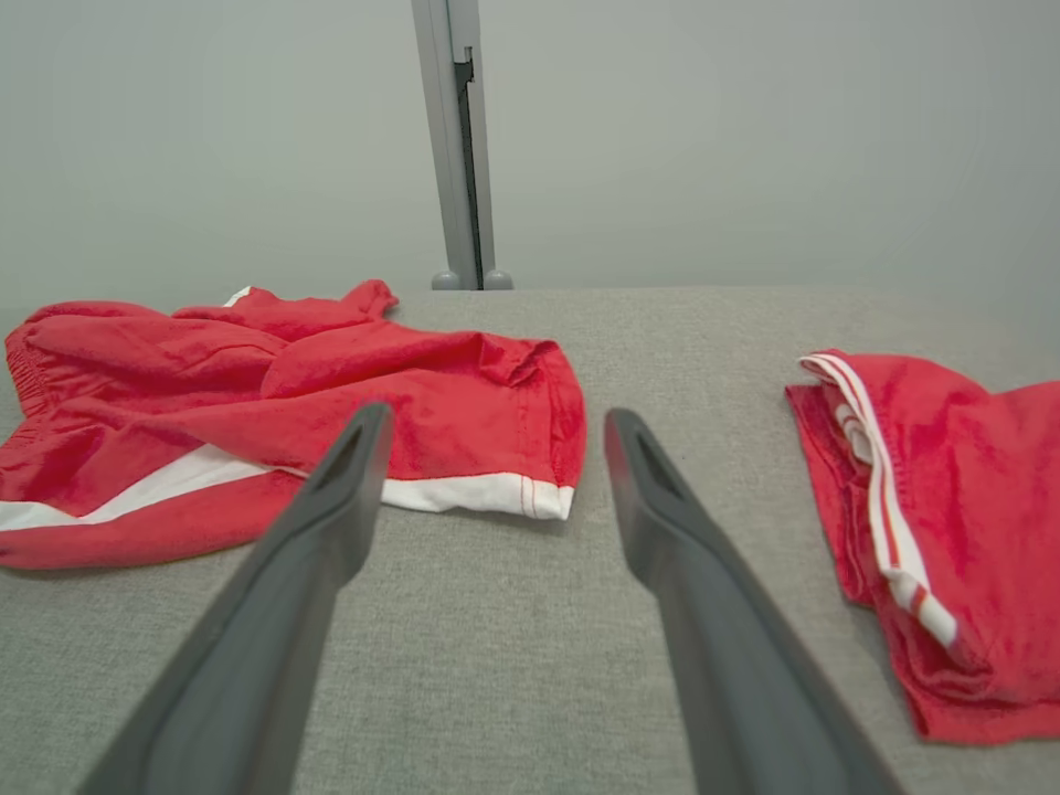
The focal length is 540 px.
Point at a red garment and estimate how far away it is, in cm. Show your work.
Pixel: (223, 371)
Opposite edges: (8, 440), (582, 398)
Apparent size = sqrt((582 - 8)^2 + (440 - 398)^2) = 576 px
Actual size: about 28.9 cm
Depth = focal length * actual size / apparent size = 540 * 28.9 / 576 = 27.1 cm
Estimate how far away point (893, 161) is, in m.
0.582
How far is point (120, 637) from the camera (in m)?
0.206
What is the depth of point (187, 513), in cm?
23.2
